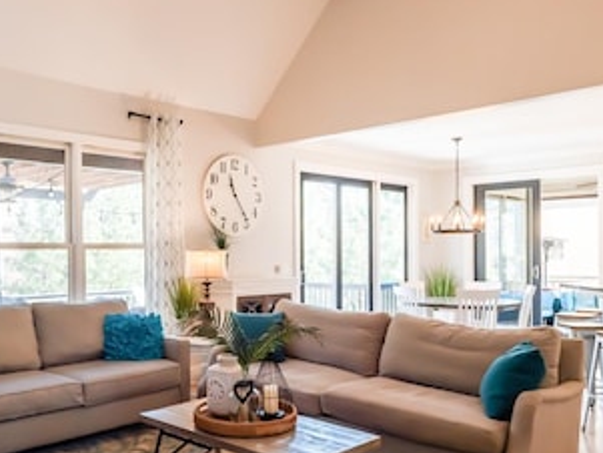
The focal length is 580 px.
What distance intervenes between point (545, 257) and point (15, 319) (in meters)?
6.82

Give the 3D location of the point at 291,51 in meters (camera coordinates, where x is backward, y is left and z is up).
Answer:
(-6.15, 0.14, 1.78)

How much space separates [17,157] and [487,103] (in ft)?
12.5

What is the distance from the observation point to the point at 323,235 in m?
7.59

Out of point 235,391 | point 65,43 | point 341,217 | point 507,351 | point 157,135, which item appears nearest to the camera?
point 235,391

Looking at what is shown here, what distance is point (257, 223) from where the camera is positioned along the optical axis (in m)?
6.55

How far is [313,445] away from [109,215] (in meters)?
3.40

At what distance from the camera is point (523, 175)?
839 cm

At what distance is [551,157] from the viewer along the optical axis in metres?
8.09

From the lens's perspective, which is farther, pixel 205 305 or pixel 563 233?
pixel 563 233

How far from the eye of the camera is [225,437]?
2.71 metres

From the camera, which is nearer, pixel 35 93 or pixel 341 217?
pixel 35 93

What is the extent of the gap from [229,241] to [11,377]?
3.02 meters

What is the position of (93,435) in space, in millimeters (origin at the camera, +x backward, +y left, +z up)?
(-3915, 1507, -1512)

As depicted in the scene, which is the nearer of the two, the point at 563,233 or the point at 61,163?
the point at 61,163

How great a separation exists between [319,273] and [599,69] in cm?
400

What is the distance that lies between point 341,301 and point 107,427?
4364 mm

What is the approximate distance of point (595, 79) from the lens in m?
4.30

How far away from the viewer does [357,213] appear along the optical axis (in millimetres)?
8129

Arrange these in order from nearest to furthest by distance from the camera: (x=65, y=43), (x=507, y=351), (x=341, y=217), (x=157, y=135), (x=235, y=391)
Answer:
1. (x=235, y=391)
2. (x=507, y=351)
3. (x=65, y=43)
4. (x=157, y=135)
5. (x=341, y=217)

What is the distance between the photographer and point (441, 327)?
12.9 ft

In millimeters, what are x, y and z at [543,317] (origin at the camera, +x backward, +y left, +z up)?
(-8239, -3203, -1258)

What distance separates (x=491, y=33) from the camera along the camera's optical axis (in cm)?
480
